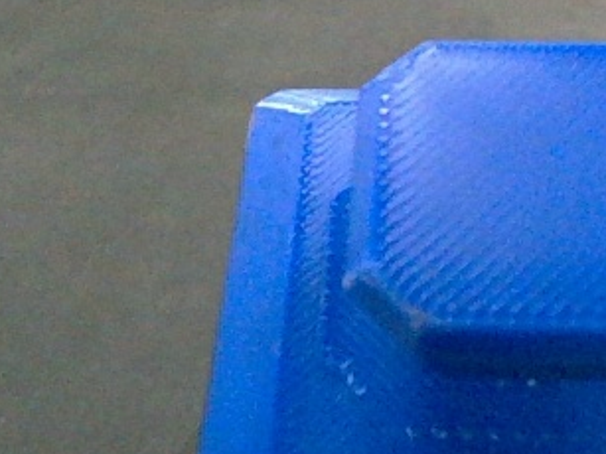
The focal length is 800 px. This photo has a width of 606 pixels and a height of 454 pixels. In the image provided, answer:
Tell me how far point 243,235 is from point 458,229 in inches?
0.78

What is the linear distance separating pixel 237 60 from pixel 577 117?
27.33 inches

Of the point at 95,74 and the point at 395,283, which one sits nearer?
the point at 395,283

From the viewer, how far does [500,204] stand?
0.210 feet

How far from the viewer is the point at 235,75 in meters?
0.71

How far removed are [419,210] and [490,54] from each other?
0.02m

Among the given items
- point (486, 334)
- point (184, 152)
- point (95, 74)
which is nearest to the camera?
point (486, 334)

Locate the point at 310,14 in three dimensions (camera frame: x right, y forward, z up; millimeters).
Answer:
(9, 848, 226)

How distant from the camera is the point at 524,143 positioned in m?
0.07

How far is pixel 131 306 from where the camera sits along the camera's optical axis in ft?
1.48

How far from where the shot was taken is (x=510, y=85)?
70mm

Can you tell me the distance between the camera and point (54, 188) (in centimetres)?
55.6

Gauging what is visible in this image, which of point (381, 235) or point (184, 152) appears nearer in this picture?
point (381, 235)

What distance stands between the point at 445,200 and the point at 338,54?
0.71 metres

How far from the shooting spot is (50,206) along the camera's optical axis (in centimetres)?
53.7

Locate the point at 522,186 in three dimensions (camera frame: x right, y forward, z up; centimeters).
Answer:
(1.8, 6.5, 0.3)

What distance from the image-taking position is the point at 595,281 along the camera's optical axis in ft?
0.19

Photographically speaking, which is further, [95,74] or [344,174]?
[95,74]

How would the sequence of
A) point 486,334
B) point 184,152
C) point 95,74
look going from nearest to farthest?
point 486,334, point 184,152, point 95,74

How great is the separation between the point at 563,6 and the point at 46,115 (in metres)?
0.57

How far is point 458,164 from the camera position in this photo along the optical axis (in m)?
0.07

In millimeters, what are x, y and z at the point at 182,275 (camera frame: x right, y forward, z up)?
(-68, 473, -28)
